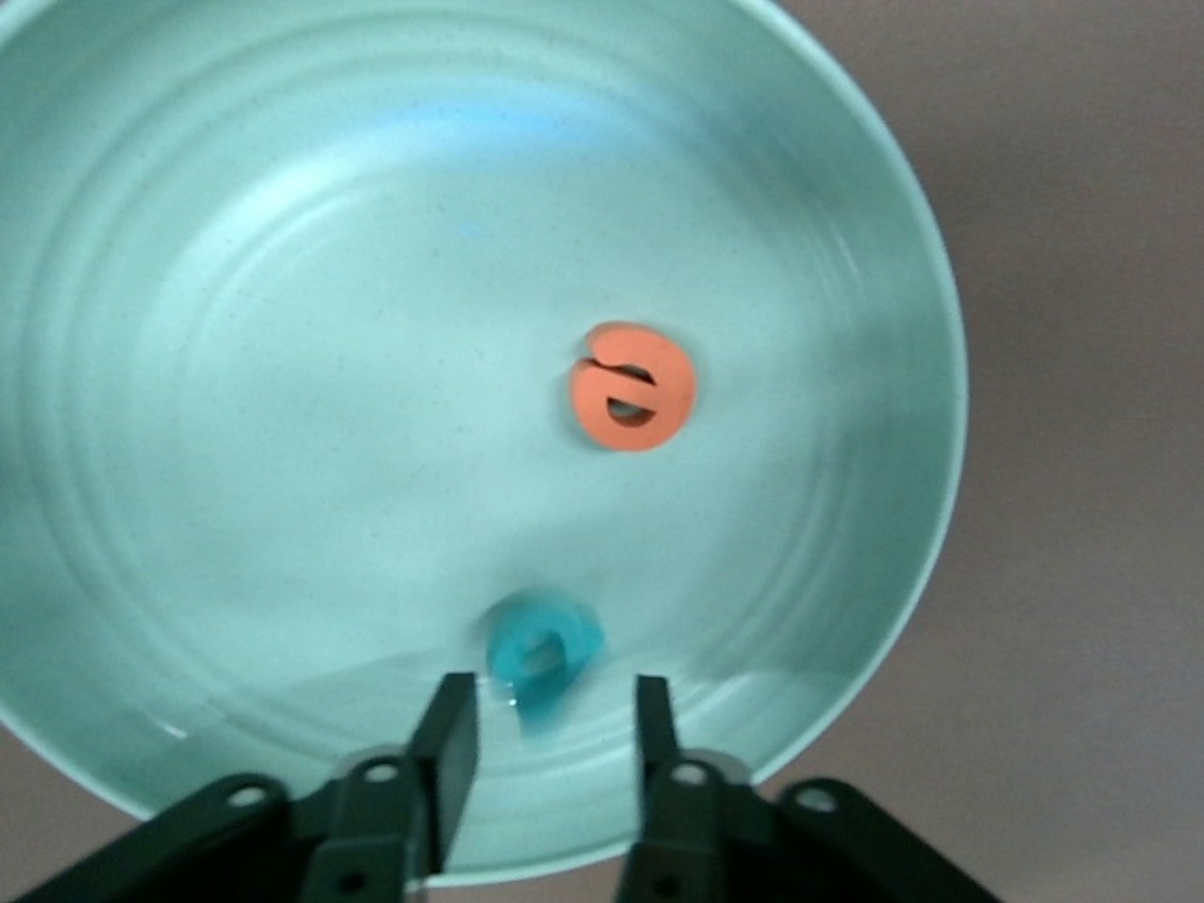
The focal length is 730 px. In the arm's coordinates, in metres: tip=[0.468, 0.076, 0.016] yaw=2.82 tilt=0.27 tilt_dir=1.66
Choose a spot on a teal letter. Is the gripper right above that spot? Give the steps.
Teal letter: at (540, 657)
Where the gripper would land: (556, 694)
Error right in the picture ~ -0.003 m
Error up in the picture ~ 0.009 m
Picture right, in the arm's axes = (cos(yaw), sin(yaw)) = (cos(2.82), sin(2.82)) = (-0.949, 0.316)
Picture up, in the arm's axes = (-sin(yaw), cos(yaw)) = (-0.316, -0.949)
Move = error right * picture right + error up * picture up = -0.003 * (-0.949, 0.316) + 0.009 * (-0.316, -0.949) = (0.000, -0.009) m
New position = tip + move = (0.468, 0.076) + (0.000, -0.009) = (0.468, 0.067) m
Length of the move = sqrt(0.000**2 + (-0.009)**2) = 0.009 m
Lined up (within 0.02 m)? 0.009 < 0.02, so yes
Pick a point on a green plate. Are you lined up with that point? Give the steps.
Green plate: at (224, 281)
Where the gripper would land: (556, 694)
Error right in the picture ~ -0.058 m
Error up in the picture ~ 0.096 m
Picture right, in the arm's axes = (cos(yaw), sin(yaw)) = (cos(2.82), sin(2.82)) = (-0.949, 0.316)
Picture up, in the arm's axes = (-sin(yaw), cos(yaw)) = (-0.316, -0.949)
Move = error right * picture right + error up * picture up = -0.058 * (-0.949, 0.316) + 0.096 * (-0.316, -0.949) = (0.025, -0.109) m
New position = tip + move = (0.468, 0.076) + (0.025, -0.109) = (0.493, -0.033) m
Length of the move = sqrt(0.025**2 + (-0.109)**2) = 0.112 m
Lined up (within 0.02 m)? 0.112 >= 0.02, so no
